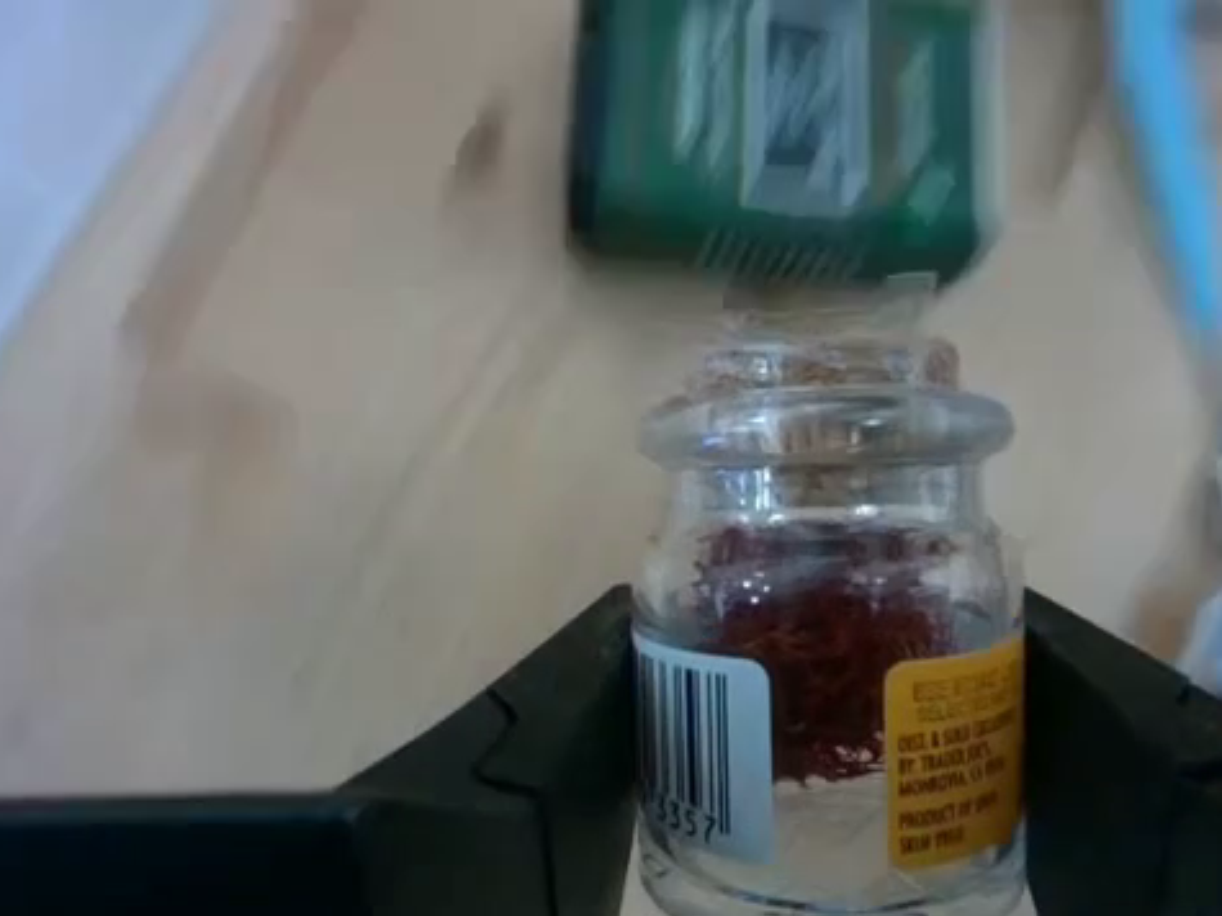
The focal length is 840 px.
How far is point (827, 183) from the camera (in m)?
0.16
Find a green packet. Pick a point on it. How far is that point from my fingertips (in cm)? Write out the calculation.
Where the fingertips would meet: at (807, 616), depth ≈ 11.0 cm
Green packet: at (783, 155), depth ≈ 15.6 cm
Ahead = object depth − fingertip depth = 15.6 − 11.0 = 4.6 cm
Right of the fingertips ≈ 0.0 cm
Down from the fingertips ≈ -7.8 cm
Distance = √(ahead² + right² + down²) = √(4.6² + 0.0² + (-7.8)²) = 9.1 cm
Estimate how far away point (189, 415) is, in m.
0.16
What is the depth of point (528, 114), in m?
0.18
